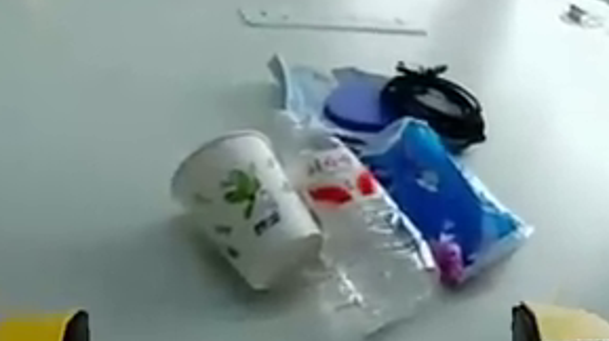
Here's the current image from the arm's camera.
[request] After mirroring the image left-to-right, would the paper cup sit to the right or left of the plastic bottle located at (x=365, y=228)?
[reply] Right
[request] If the plastic bottle located at (x=365, y=228) and the paper cup swapped places, which one would move rightward in the picture, the plastic bottle located at (x=365, y=228) or the paper cup?
[reply] The paper cup
